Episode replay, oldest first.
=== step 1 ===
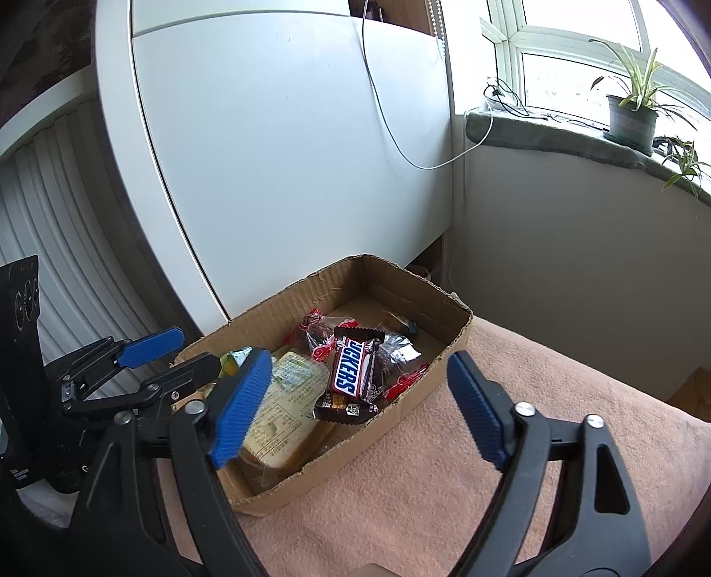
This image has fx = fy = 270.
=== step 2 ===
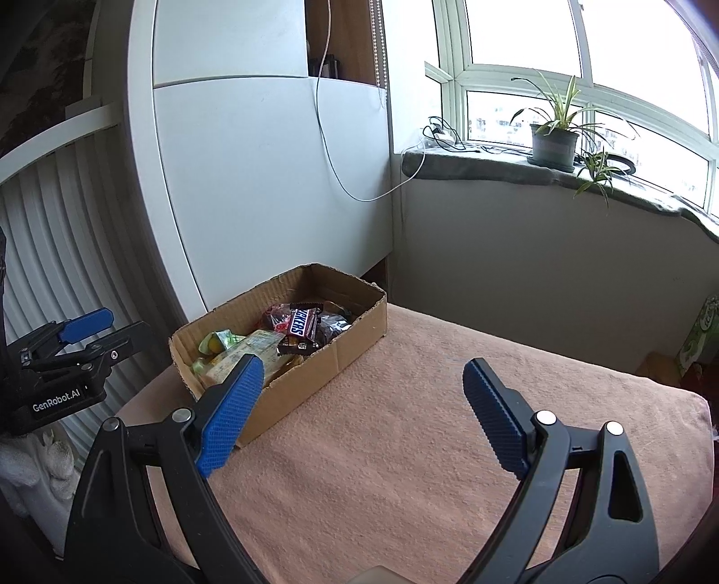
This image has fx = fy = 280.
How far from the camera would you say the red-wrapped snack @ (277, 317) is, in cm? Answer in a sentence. The camera is 35.5 centimetres from the red-wrapped snack @ (277, 317).
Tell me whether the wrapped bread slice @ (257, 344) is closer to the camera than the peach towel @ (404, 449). no
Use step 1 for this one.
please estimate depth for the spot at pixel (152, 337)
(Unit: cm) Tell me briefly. Around 15.4 centimetres.
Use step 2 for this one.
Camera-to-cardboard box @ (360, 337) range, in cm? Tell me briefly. Roughly 32.3 centimetres.
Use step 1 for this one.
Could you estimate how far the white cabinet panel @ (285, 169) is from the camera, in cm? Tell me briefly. 31.3 centimetres from the camera.
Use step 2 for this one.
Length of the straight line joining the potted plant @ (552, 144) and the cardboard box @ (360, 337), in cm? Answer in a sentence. I'd say 67.6 centimetres.
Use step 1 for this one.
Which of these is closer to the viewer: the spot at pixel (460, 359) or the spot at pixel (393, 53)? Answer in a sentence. The spot at pixel (460, 359) is in front.
